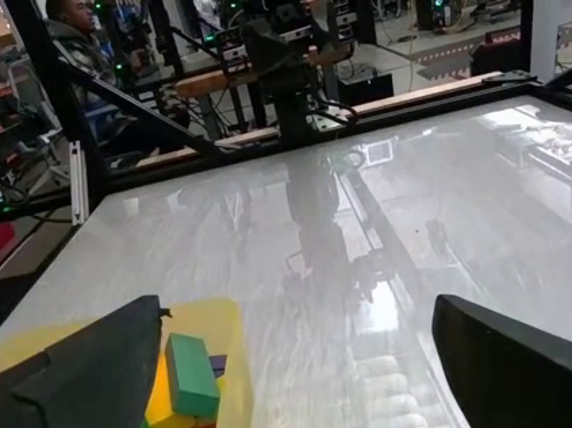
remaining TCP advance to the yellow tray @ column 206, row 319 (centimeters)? 17.0 cm
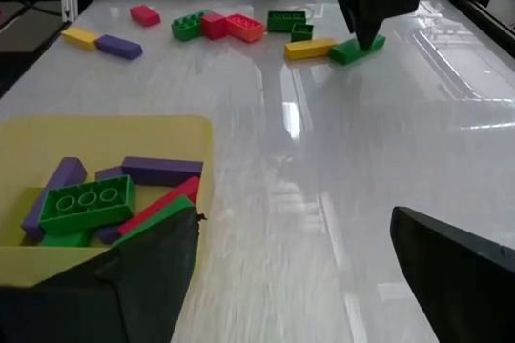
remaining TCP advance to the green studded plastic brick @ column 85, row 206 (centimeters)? 12.2 cm
